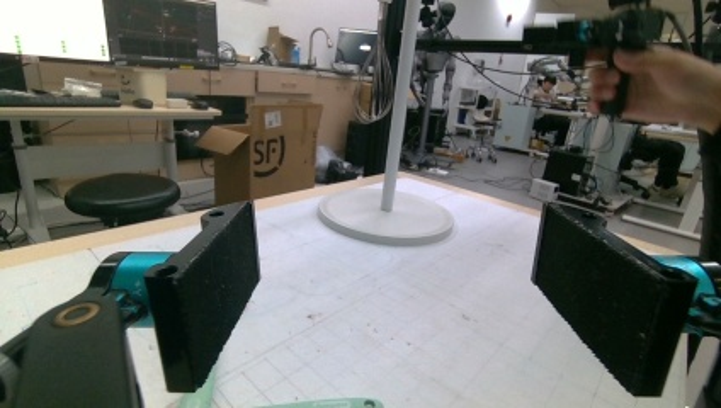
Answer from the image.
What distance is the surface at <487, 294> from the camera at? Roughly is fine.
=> Approximately 39 cm
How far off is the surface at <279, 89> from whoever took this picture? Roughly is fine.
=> Approximately 300 cm
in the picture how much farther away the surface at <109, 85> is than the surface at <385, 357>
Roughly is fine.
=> Approximately 136 cm
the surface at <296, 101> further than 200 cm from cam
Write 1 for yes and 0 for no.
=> 1
